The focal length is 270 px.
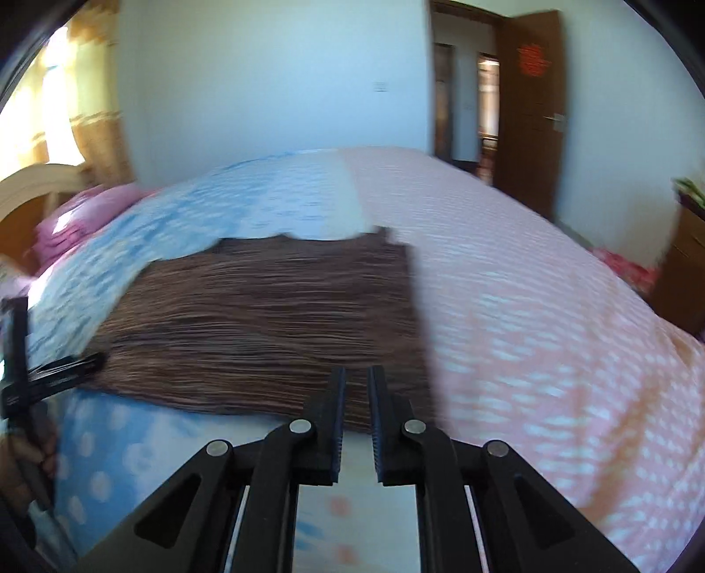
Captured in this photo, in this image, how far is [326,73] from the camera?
159.2cm

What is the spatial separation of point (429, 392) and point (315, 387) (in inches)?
3.26

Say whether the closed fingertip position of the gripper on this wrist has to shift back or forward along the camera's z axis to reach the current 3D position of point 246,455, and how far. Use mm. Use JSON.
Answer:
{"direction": "back", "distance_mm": 64}

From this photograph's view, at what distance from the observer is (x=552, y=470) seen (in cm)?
12.2

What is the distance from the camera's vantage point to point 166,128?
1.558 metres

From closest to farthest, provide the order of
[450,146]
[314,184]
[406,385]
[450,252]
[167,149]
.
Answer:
[406,385]
[450,252]
[314,184]
[167,149]
[450,146]

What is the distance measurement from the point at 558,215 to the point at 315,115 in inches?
85.64

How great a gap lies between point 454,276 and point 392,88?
2285 mm

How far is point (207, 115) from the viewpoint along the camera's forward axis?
160.5cm

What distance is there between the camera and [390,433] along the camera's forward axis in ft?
0.243

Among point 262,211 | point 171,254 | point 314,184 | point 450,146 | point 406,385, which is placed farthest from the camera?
point 450,146

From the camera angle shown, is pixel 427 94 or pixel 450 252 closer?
pixel 450 252

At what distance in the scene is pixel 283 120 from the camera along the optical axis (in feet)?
5.861

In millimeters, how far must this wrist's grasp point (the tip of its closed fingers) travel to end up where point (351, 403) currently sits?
57

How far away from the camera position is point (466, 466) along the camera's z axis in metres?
0.061

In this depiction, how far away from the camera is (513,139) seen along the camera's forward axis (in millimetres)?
1863

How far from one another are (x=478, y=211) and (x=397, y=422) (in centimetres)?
49.5

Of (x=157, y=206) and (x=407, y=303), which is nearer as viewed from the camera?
(x=407, y=303)

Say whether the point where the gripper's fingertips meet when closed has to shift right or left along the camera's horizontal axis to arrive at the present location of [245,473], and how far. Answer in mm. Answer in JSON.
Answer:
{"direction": "left", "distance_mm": 32}

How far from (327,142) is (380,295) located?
7.138 ft

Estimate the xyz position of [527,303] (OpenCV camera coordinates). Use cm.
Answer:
(18.7, 0.2, 25.2)

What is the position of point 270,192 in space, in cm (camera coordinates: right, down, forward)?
(-21.9, -28.0, 62.7)

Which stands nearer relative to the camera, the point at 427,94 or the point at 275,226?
the point at 275,226

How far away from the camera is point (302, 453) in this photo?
6.6 centimetres

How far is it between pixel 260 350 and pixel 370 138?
2286 millimetres

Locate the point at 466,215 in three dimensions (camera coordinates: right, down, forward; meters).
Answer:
(0.201, -0.157, 0.445)

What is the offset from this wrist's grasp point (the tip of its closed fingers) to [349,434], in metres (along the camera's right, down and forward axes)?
(-0.006, 0.055, 0.041)
